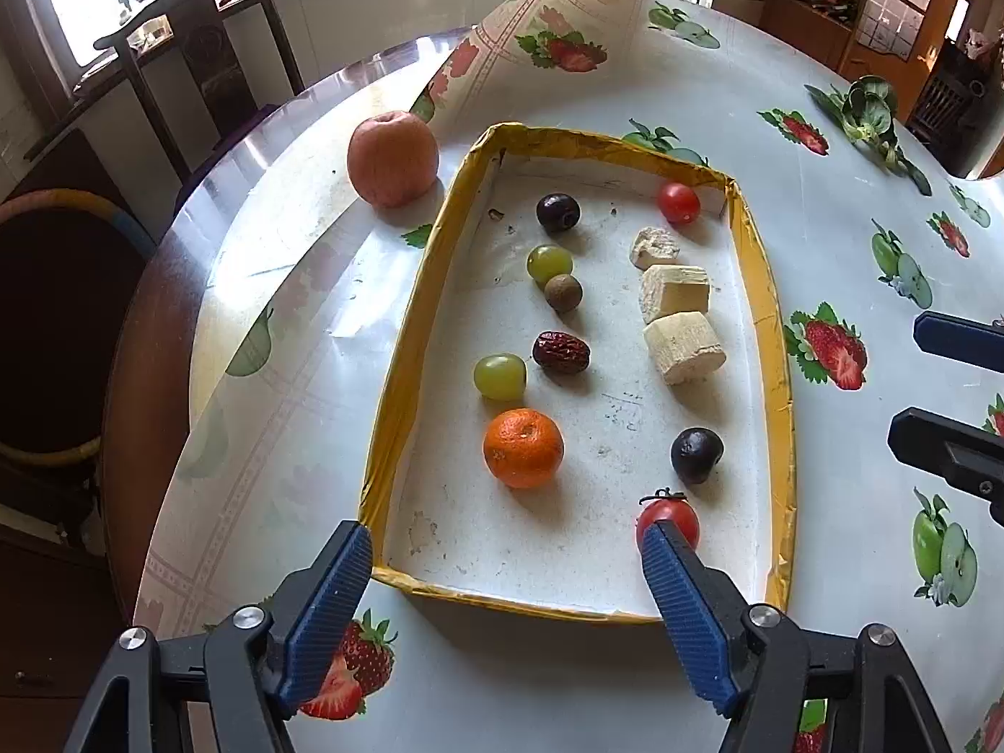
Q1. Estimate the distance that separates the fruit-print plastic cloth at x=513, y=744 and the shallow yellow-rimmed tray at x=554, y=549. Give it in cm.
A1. 9.9 centimeters

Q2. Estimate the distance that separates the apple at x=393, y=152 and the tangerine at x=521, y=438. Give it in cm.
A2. 21.5 centimeters

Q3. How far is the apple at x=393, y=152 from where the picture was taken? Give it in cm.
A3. 25.8 centimeters

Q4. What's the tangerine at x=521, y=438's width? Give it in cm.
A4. 3.5 centimeters

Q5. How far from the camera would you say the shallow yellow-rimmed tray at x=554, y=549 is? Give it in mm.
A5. 197 millimeters

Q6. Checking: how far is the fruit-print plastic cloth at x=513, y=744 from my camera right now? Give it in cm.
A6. 16.4 centimeters

